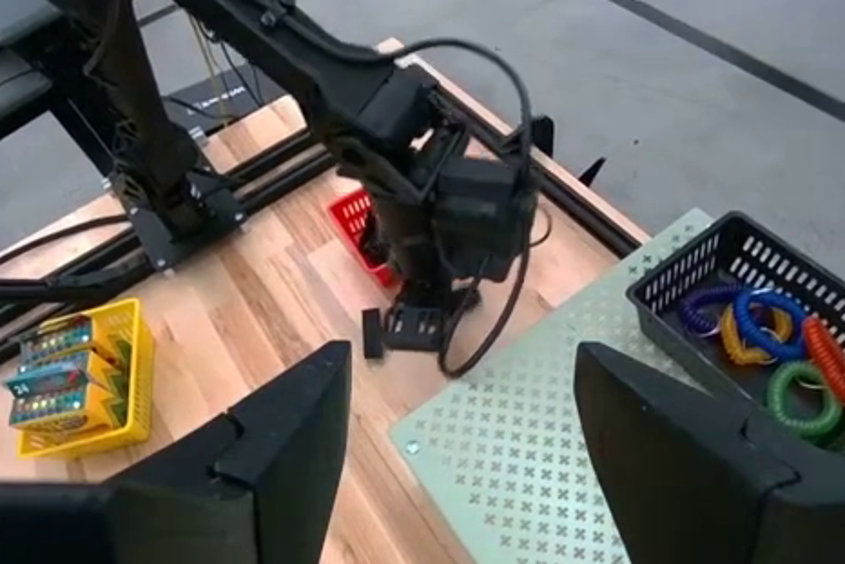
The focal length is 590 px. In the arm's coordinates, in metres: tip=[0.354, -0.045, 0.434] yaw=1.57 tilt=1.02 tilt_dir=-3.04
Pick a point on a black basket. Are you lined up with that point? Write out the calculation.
Black basket: at (737, 252)
Going straight down, the gripper lands: below the image
Gap right in the image ≈ 0.191 m
Gap up in the image ≈ 0.219 m
Image right, in the arm's axes = (cos(yaw), sin(yaw)) = (cos(1.57), sin(1.57)) = (0.001, 1.000)
Image up, in the arm's axes = (-sin(yaw), cos(yaw)) = (-1.000, 0.001)
Move = gap right * image right + gap up * image up = 0.191 * (0.001, 1.000) + 0.219 * (-1.000, 0.001) = (-0.219, 0.191) m
New position = tip + move = (0.354, -0.045) + (-0.219, 0.191) = (0.135, 0.146) m
Distance to move = sqrt((-0.219)^2 + 0.191^2) = 0.291 m
Lined up (within 0.02 m)? 0.291 >= 0.02, so no
